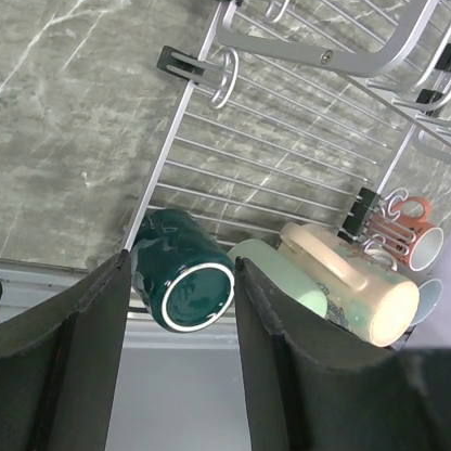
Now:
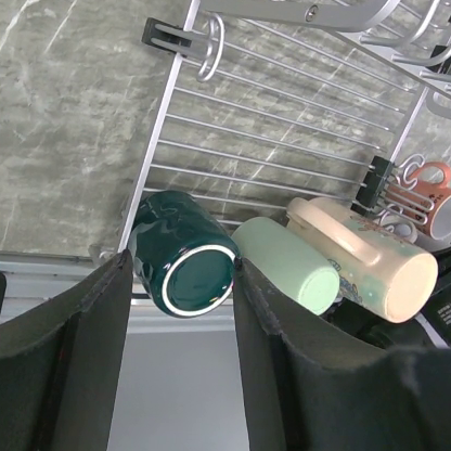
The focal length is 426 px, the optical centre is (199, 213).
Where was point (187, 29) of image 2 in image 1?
[200, 59]
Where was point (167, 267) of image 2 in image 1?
[167, 283]
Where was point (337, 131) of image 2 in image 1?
[328, 162]
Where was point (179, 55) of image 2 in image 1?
[192, 83]
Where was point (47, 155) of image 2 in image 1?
[54, 167]
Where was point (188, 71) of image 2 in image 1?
[194, 96]
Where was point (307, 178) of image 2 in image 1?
[297, 204]
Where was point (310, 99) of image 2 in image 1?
[305, 130]
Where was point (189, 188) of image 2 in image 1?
[186, 207]
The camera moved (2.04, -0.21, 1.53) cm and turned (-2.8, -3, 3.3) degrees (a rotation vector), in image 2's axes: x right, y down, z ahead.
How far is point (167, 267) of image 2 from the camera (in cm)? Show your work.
In image 1: (167, 283)
Lens distortion: small
Corrected for the turn = (167, 283) rotated by (2.8, 3, -3.3) degrees = (193, 263)
Shift in x = 193 - 167 = 26 px
Pixels from centre = 193 - 199 = -6 px
Depth = (focal length * move right - pixels from centre * move ahead) / shift = (426 * 2.04 - (-6) * 1.53) / 26 = (869.04 - (-9.18)) / 26 = 878.22 / 26 = 33.8 cm
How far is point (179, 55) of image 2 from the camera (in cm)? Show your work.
In image 1: (192, 83)
Lens distortion: small
Corrected for the turn = (192, 83) rotated by (2.8, 3, -3.3) degrees = (206, 60)
Shift in x = 206 - 179 = 27 px
Pixels from centre = 206 - 199 = 7 px
Depth = (focal length * move right - pixels from centre * move ahead) / shift = (426 * 2.04 - 7 * 1.53) / 27 = (869.04 - 10.71) / 27 = 858.33 / 27 = 31.8 cm
